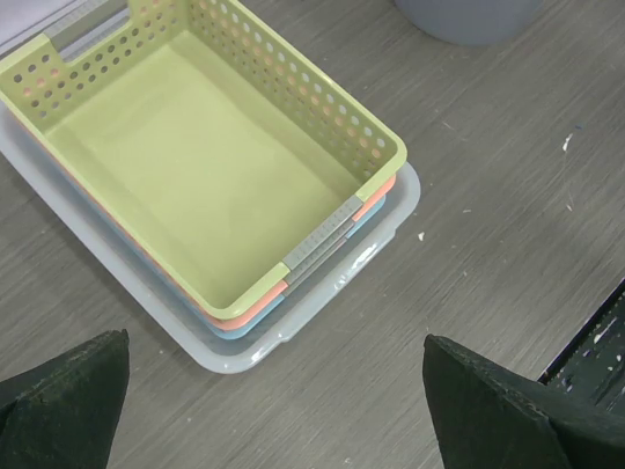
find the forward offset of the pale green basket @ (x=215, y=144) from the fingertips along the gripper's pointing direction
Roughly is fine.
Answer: About 13 inches, forward only.
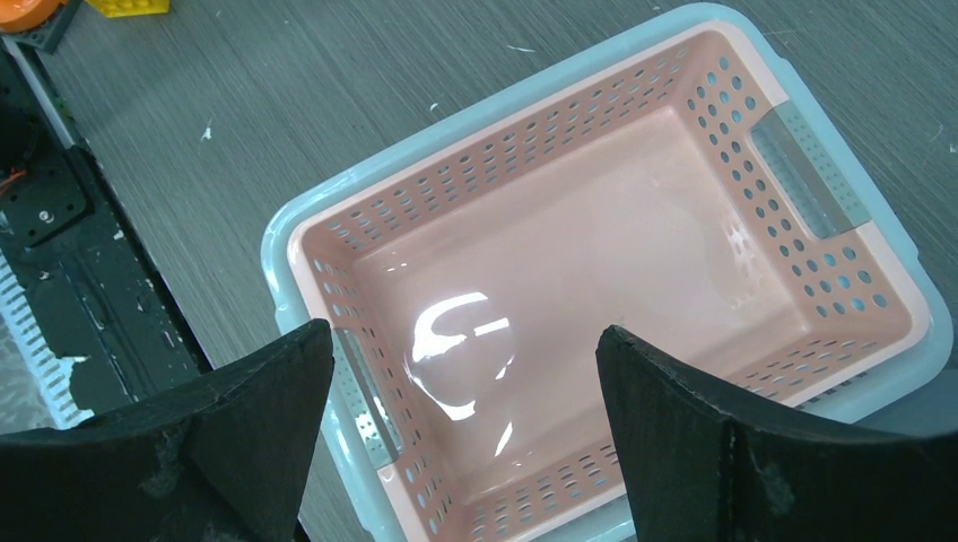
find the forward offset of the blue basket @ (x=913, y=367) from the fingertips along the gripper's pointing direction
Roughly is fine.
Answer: About 2 inches, forward only.
